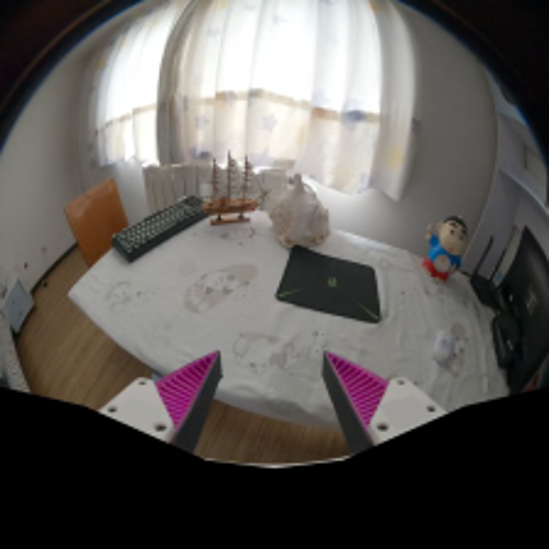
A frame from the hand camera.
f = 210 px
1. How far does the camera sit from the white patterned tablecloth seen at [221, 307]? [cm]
43.7
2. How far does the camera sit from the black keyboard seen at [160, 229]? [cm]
57.0
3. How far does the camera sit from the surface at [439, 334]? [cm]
39.9
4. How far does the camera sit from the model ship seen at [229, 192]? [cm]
61.3
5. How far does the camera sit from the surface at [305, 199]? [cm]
57.1
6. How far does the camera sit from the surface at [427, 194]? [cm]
71.0
